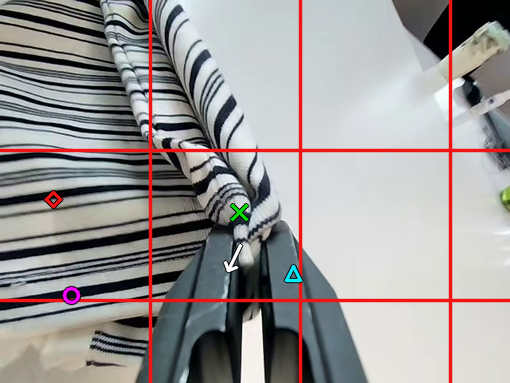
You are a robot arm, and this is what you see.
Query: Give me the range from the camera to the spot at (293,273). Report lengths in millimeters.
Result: 65 millimetres
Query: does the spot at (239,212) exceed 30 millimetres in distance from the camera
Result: Yes
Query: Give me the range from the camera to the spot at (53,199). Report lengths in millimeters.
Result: 103 millimetres
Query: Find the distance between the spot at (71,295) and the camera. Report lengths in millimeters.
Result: 96 millimetres
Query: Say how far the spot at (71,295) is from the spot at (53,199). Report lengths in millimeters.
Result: 41 millimetres
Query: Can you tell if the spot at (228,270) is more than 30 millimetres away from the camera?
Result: Yes
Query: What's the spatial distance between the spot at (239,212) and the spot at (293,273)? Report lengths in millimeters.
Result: 25 millimetres
